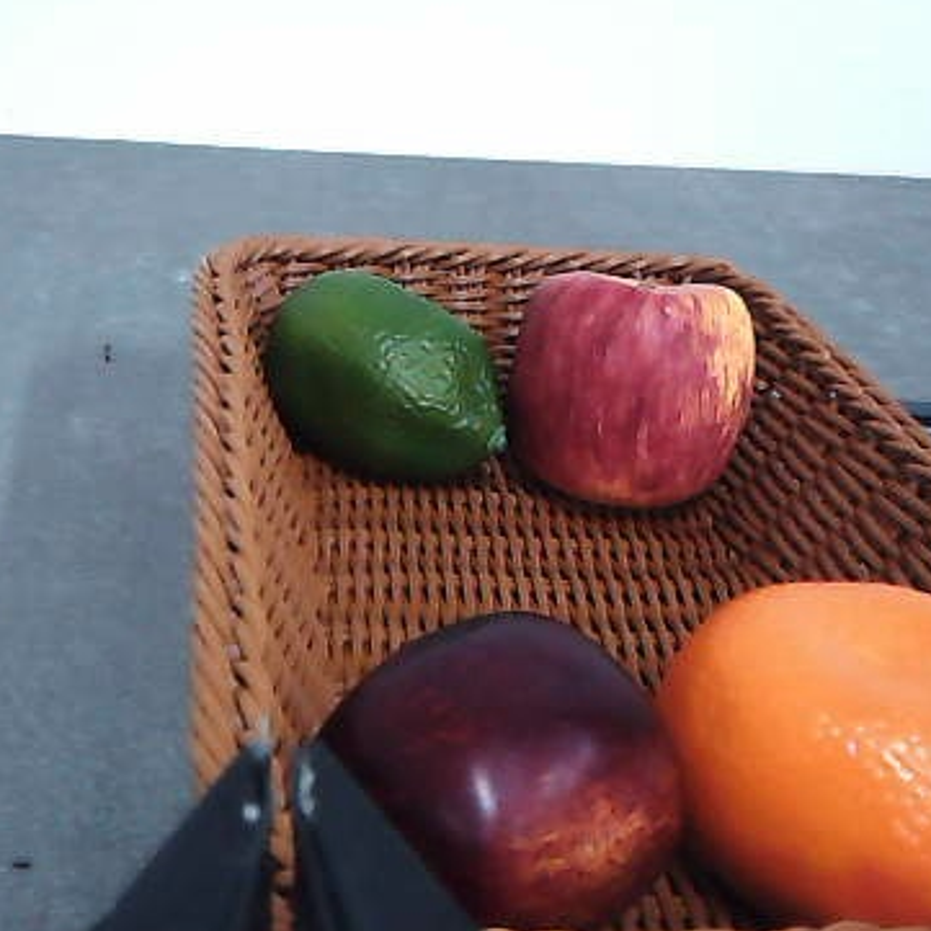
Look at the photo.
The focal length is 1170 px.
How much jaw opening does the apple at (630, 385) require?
68 mm
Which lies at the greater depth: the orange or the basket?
the basket
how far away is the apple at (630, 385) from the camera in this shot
333 mm
